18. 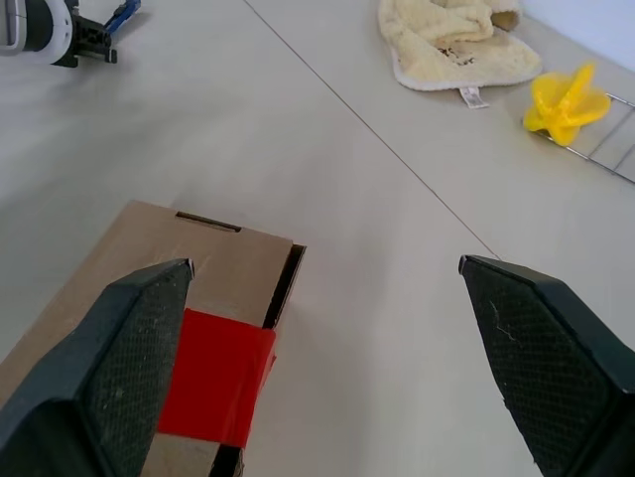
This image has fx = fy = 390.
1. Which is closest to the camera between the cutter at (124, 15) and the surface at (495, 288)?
the surface at (495, 288)
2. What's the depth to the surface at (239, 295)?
6.9 in
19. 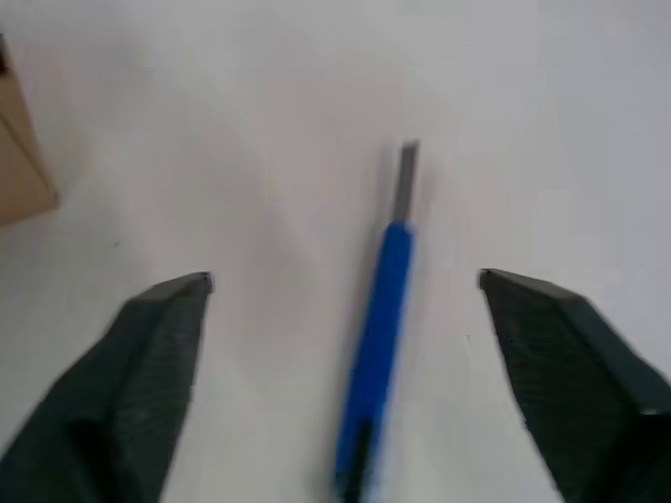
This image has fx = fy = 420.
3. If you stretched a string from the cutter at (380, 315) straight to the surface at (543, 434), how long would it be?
3.3 in
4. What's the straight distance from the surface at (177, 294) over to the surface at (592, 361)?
2.9 in
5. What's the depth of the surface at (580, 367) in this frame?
2.6 in
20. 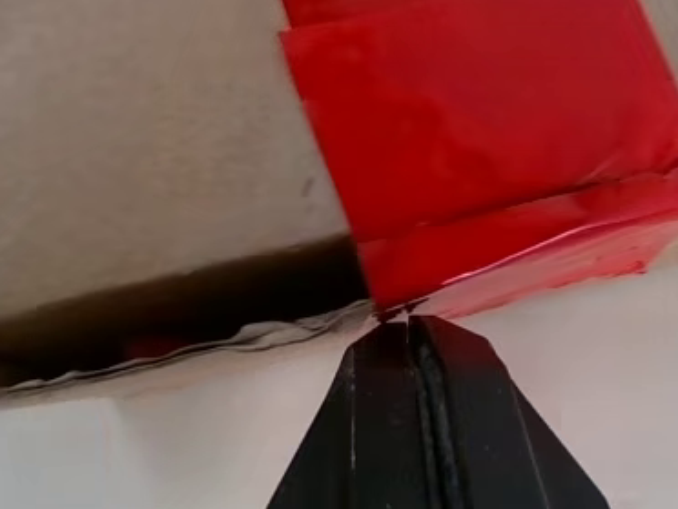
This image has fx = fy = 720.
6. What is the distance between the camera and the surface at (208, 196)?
3.6 in
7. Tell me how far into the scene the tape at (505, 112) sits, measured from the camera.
3.4 in
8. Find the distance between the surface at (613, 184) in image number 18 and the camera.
13.7 in
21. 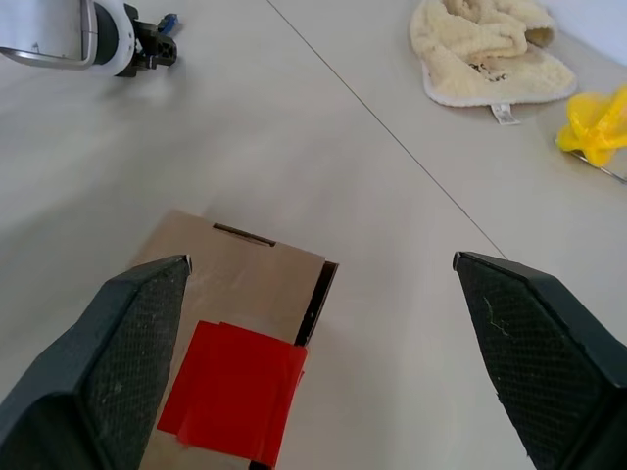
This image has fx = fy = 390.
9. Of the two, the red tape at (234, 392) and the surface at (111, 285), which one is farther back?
the red tape at (234, 392)
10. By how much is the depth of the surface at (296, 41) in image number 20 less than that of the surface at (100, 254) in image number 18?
3.3 in
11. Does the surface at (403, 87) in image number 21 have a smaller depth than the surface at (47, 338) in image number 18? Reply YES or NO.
NO
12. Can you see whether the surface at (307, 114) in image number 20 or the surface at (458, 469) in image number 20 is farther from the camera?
the surface at (307, 114) in image number 20
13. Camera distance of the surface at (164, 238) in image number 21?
7.7 in
